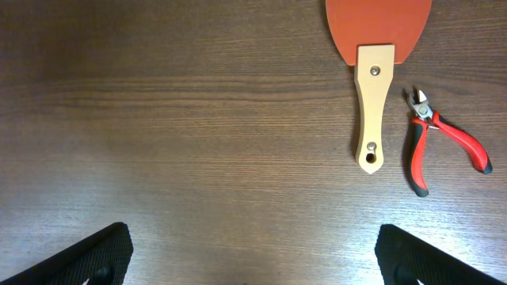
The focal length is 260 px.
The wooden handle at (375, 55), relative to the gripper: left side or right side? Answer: right
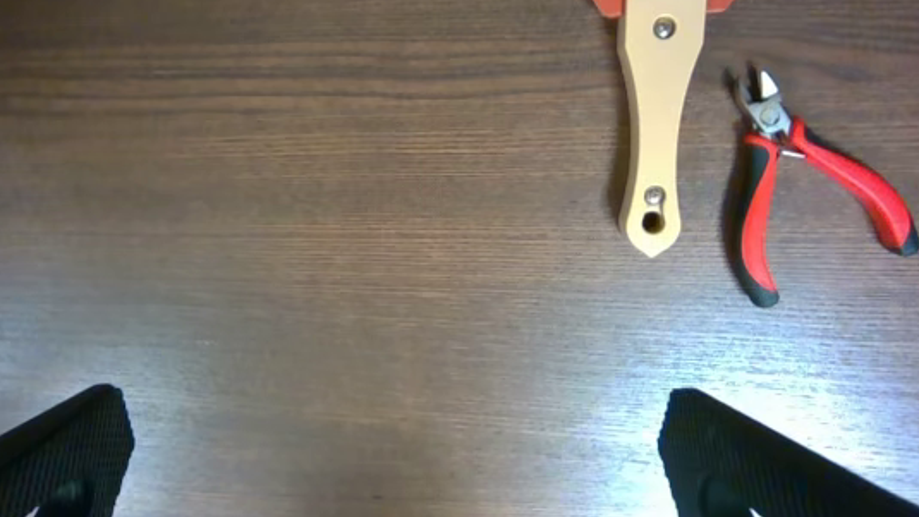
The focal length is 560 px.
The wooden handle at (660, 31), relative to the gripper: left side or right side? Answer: right
